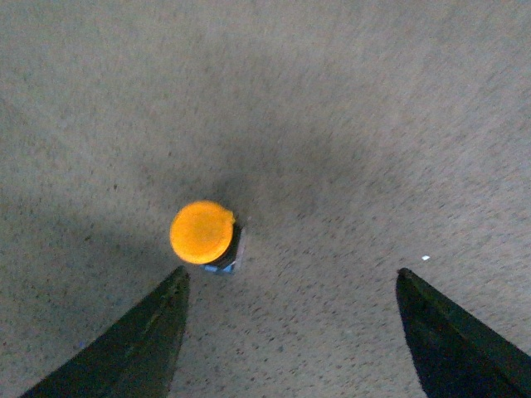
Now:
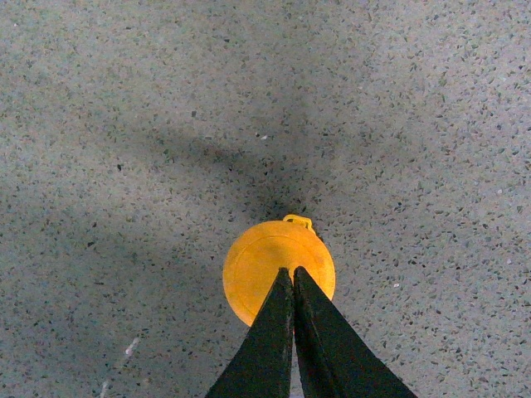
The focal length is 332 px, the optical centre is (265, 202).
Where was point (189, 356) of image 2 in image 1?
hidden
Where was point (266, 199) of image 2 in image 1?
hidden
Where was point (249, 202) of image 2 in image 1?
hidden
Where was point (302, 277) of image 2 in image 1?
on the gripper
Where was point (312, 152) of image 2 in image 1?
[241, 176]
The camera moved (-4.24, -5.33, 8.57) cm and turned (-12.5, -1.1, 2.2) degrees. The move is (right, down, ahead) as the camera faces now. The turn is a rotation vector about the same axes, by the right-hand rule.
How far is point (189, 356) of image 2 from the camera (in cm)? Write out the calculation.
Match in image 1: hidden, so can't triangulate
Estimated depth ≈ 17.6 cm
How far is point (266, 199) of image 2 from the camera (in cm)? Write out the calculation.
Match in image 1: hidden, so can't triangulate
Estimated depth ≈ 17.9 cm
